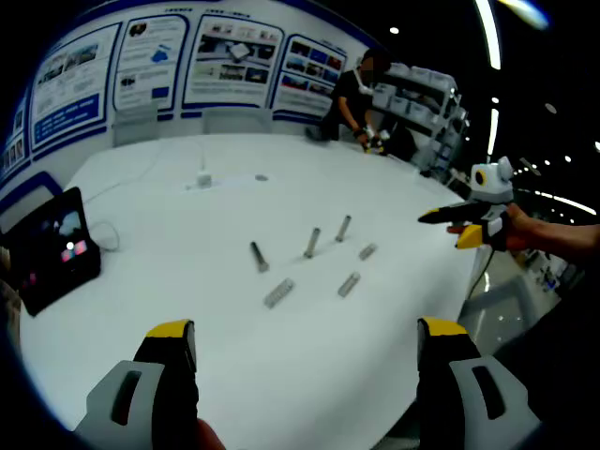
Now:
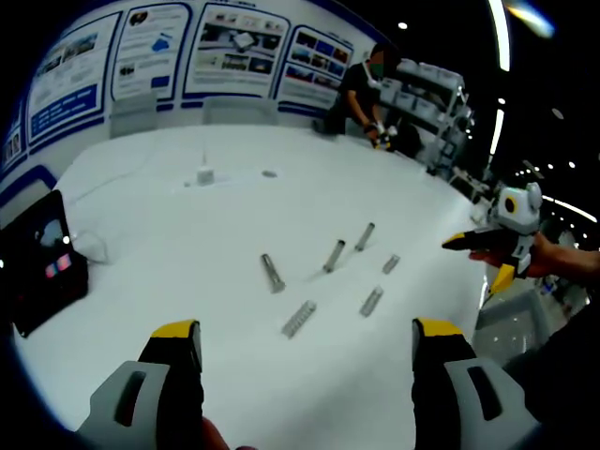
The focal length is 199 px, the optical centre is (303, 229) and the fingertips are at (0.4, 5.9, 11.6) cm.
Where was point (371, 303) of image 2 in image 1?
[348, 286]
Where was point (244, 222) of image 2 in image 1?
[236, 218]
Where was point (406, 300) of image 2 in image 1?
[382, 284]
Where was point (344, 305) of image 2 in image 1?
[322, 286]
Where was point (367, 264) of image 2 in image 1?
[346, 252]
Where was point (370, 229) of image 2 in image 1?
[347, 221]
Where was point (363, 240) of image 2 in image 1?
[342, 232]
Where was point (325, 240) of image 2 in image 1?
[307, 231]
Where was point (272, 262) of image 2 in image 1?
[259, 248]
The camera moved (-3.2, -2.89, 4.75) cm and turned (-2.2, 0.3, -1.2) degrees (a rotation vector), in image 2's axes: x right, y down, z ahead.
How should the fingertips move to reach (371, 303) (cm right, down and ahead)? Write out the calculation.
Same point in image 1: (348, 286)
Lens distortion: too large to triangulate
Depth ≈ 26.0 cm
Right of the camera ≈ 9.8 cm
Down from the camera ≈ 10.5 cm
Offset = (right, down, depth) - fingertips = (9.8, 10.5, 26.0) - (0.4, 5.9, 11.6) = (9.4, 4.6, 14.4) cm
Between the fingers? no
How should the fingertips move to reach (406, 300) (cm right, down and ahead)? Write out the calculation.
Same point in image 1: (382, 284)
Lens distortion: too large to triangulate
Depth ≈ 28.6 cm
Right of the camera ≈ 17.2 cm
Down from the camera ≈ 11.8 cm
Offset = (right, down, depth) - fingertips = (17.2, 11.8, 28.6) - (0.4, 5.9, 11.6) = (16.8, 5.9, 17.0) cm
Between the fingers? no
